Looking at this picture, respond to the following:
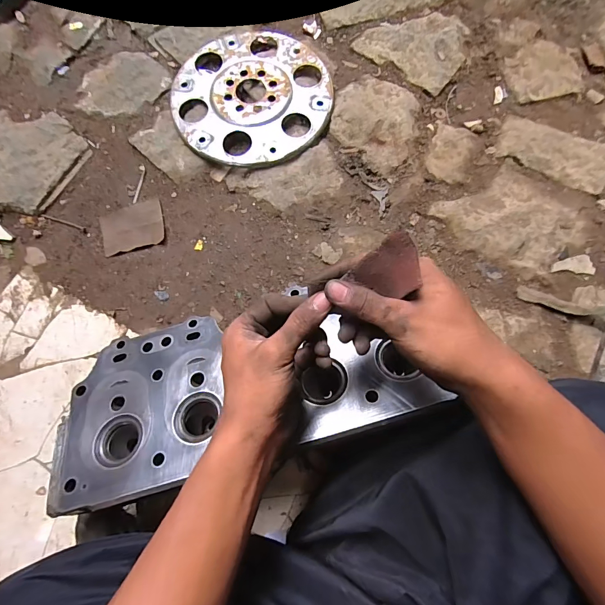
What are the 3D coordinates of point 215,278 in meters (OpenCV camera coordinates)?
(-0.131, -0.036, 0.551)

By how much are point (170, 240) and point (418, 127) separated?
17.31 inches

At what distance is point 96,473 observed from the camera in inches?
13.86

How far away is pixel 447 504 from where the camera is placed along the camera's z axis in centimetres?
31.6

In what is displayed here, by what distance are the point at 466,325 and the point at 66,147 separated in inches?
25.37

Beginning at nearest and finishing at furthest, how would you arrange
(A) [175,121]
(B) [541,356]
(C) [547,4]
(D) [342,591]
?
1. (D) [342,591]
2. (B) [541,356]
3. (A) [175,121]
4. (C) [547,4]

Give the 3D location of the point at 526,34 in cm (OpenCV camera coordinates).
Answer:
(39.4, -47.3, 64.7)

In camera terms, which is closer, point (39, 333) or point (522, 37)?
point (39, 333)

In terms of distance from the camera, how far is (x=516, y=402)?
23.6 centimetres

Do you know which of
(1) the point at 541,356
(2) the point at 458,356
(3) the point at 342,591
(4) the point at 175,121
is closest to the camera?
(2) the point at 458,356

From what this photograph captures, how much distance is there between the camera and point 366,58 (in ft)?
2.082

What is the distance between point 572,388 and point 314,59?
59.9 cm

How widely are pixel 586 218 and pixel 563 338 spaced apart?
19.5cm

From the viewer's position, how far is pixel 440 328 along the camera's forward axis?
0.807 ft

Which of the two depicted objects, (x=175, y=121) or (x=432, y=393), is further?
(x=175, y=121)

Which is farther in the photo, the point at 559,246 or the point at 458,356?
the point at 559,246

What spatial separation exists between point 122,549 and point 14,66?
75.0 cm

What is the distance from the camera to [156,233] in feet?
1.857

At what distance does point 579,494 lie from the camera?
22.9 cm

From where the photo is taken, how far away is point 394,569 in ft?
1.132

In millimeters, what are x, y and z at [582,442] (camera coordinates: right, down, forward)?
(175, 88, 230)

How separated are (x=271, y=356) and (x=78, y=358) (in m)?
0.392

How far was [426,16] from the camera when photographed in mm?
646
